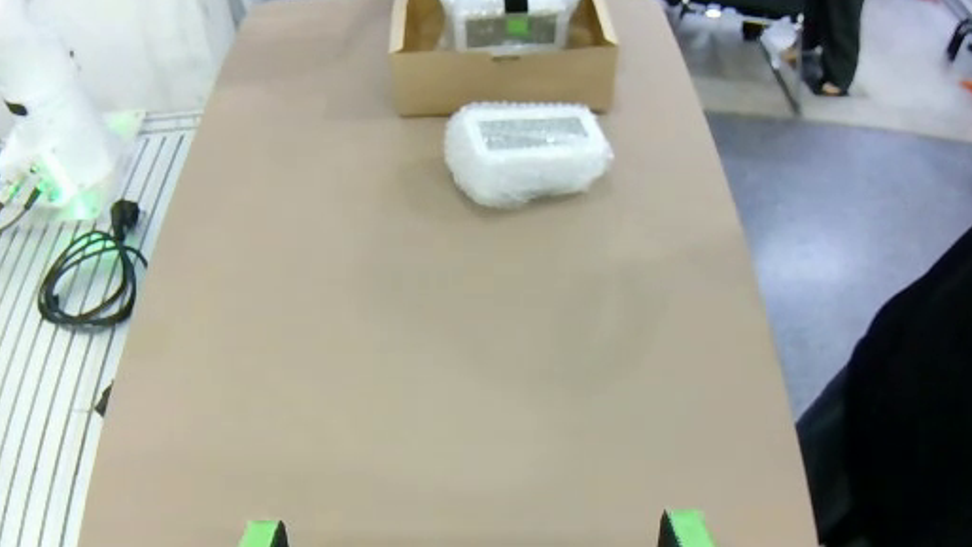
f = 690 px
Operator: Give me the longest visible dimension of the loose wrapped clock.
Robot: The estimate for the length of the loose wrapped clock is 0.160 m.
Operator: how far apart the loose wrapped clock near (524, 154) and the box near (502, 76)
Robot: As the crow flies, the loose wrapped clock to the box is 0.137 m.
